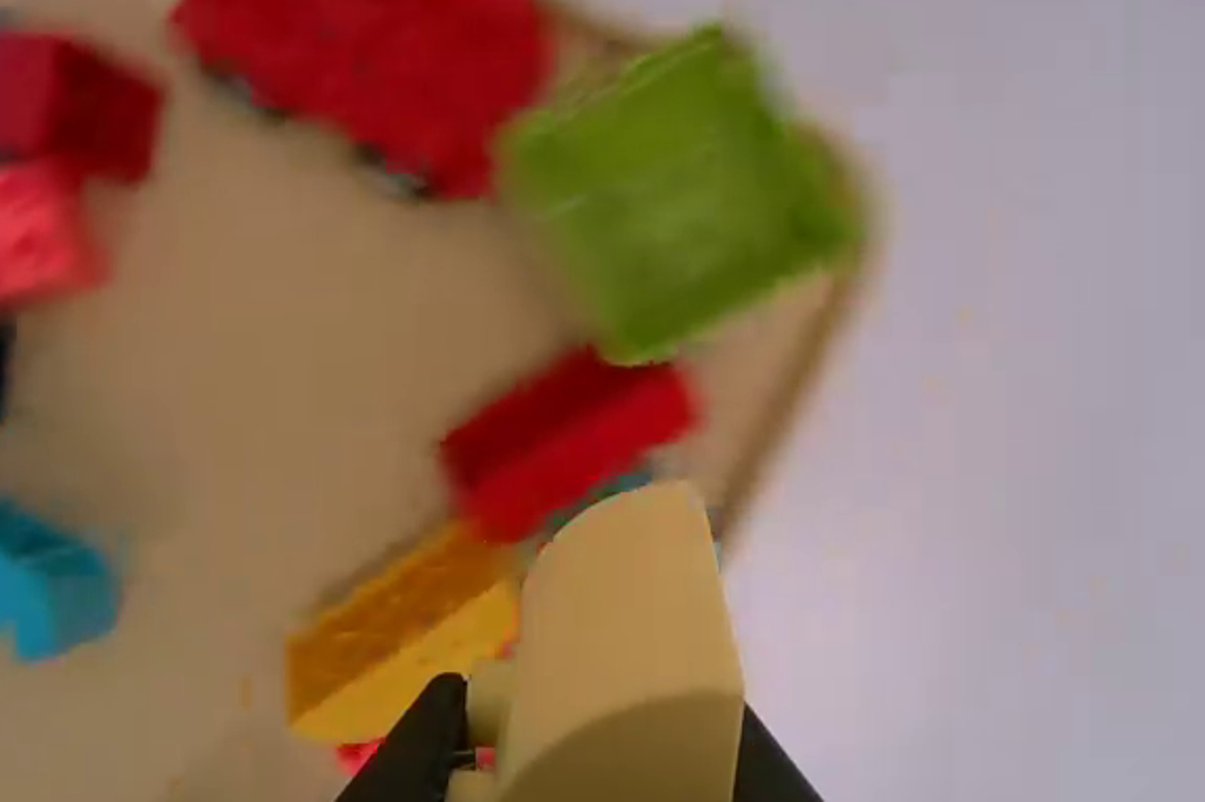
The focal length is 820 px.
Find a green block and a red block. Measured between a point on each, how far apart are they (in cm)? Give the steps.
Green block: at (680, 189), depth ≈ 20.1 cm
Red block: at (564, 440), depth ≈ 19.7 cm
Gap in the image plane ≈ 6.8 cm
Depth gap = 20.1 - 19.7 = 0.4 cm
Total distance = √(gap in the image plane² + depth gap²) = √(6.8² + 0.4²) = 6.8 cm
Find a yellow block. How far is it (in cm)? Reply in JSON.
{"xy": [627, 725], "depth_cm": 6.2}
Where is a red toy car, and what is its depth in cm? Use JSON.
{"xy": [376, 42], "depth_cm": 20.6}
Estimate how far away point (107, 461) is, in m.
0.230
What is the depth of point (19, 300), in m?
0.223
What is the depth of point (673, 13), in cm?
23.4
